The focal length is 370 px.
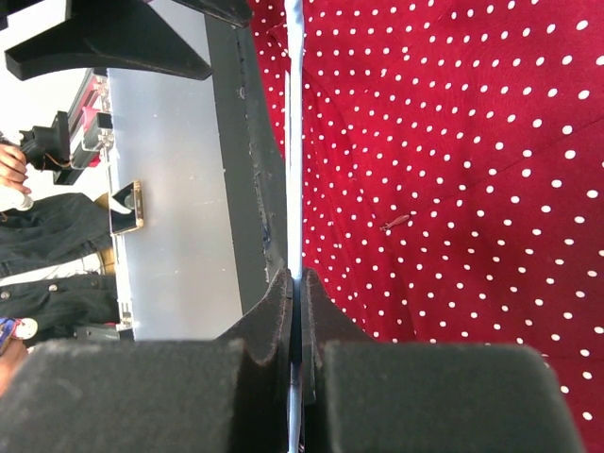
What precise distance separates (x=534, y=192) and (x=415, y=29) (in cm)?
11.9

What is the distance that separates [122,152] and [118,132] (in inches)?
1.63

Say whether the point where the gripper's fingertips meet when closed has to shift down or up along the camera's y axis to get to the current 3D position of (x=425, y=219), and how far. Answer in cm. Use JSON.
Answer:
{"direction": "up", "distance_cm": 2.5}

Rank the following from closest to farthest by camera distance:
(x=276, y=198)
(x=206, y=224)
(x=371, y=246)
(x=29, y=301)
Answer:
(x=371, y=246) → (x=276, y=198) → (x=206, y=224) → (x=29, y=301)

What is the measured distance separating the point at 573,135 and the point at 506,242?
0.05 metres

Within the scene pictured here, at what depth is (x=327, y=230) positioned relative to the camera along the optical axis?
26.8 cm

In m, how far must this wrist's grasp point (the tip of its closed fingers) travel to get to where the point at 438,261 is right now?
0.10

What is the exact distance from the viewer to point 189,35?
45.3 centimetres

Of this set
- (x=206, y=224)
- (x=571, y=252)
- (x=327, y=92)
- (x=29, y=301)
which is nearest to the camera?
(x=571, y=252)

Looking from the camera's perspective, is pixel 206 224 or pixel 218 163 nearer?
pixel 218 163

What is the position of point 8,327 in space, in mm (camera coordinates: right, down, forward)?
(-527, 173, 657)

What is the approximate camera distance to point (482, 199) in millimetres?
177

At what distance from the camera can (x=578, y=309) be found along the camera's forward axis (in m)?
0.16

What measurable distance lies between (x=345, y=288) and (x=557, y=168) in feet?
0.47

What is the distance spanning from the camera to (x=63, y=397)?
31 mm

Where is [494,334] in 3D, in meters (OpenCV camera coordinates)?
(0.098, 0.053, 0.188)

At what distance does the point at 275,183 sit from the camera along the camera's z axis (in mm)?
341

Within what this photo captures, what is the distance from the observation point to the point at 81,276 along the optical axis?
3.192 ft

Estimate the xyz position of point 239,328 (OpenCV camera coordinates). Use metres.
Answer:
(-0.015, 0.023, 0.087)

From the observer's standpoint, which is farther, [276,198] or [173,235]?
[173,235]

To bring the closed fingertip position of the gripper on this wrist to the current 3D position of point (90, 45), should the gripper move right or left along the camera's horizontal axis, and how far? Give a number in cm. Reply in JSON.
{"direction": "left", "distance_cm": 13.0}

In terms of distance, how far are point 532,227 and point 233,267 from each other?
0.980 ft

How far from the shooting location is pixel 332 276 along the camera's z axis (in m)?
0.27

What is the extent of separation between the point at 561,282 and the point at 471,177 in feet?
0.20

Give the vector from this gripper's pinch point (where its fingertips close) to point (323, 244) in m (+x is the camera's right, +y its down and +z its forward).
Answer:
(0.017, -0.009, 0.125)

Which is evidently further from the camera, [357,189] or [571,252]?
[357,189]

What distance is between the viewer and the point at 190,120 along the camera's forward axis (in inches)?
18.22
